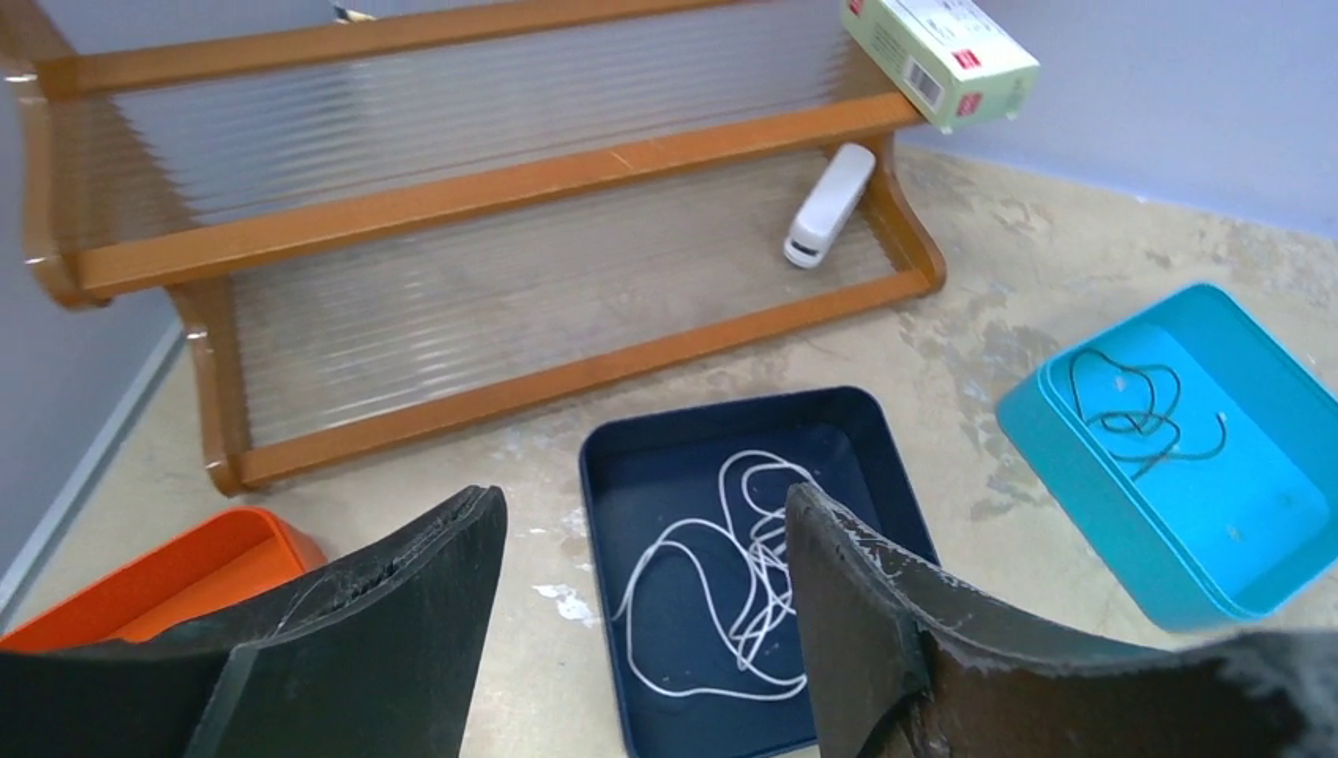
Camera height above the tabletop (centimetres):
41.2
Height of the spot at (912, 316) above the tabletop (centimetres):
0.0
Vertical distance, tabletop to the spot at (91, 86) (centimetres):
16.0
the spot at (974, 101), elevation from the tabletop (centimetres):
18.1
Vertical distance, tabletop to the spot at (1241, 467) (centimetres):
0.0
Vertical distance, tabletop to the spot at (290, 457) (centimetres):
2.3
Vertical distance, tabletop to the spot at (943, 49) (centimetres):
19.5
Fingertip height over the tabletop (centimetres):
26.9
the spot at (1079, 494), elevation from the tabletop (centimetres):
2.0
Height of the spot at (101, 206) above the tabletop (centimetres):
15.4
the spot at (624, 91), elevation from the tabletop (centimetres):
14.5
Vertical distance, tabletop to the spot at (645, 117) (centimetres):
14.4
